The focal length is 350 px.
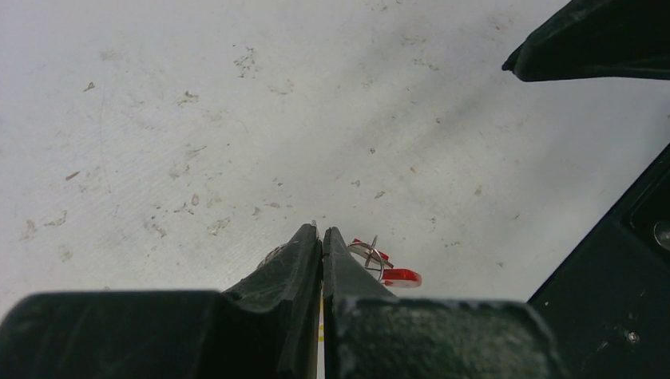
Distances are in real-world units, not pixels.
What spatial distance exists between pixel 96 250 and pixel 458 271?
0.312 metres

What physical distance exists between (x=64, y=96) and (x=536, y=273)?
47.2cm

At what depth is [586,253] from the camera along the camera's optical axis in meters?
0.319

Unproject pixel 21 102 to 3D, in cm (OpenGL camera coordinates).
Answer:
(-29.5, 8.2, -32.2)

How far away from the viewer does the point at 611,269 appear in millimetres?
316

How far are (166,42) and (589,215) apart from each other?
457 mm

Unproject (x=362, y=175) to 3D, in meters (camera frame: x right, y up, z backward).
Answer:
(0.025, 0.013, -0.326)

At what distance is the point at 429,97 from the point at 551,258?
19.3 centimetres

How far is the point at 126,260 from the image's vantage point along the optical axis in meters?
0.285

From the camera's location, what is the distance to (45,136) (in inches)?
12.34

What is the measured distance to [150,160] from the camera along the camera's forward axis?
1.031 feet

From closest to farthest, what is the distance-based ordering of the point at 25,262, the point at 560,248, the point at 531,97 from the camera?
the point at 25,262, the point at 560,248, the point at 531,97

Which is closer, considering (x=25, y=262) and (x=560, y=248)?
(x=25, y=262)

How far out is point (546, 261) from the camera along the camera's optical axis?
1.032 feet

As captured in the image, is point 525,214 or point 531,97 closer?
point 525,214

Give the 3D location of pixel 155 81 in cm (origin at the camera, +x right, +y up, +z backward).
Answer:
(-17.8, 10.7, -34.0)

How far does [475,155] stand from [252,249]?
9.11 inches

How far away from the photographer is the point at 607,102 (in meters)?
0.375

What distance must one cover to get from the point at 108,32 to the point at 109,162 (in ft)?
0.483

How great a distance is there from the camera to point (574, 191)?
33.9 cm

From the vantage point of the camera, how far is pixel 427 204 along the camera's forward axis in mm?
322

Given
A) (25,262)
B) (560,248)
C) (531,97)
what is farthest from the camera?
(531,97)
